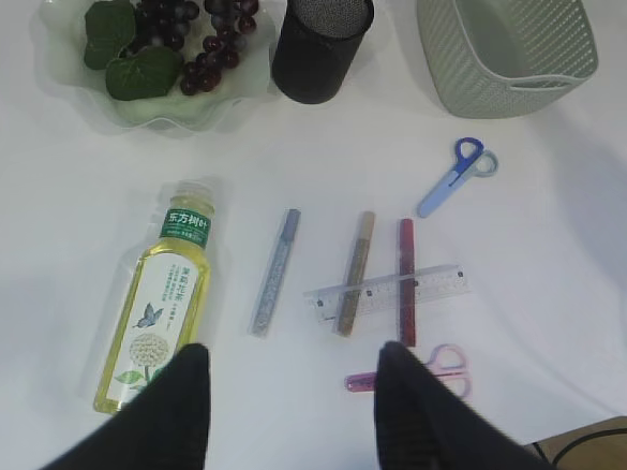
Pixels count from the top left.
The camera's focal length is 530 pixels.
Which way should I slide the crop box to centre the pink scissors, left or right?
Right.
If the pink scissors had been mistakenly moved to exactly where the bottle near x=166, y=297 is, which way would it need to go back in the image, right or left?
Right.
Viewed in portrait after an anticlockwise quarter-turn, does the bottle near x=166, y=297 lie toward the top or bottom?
Bottom.
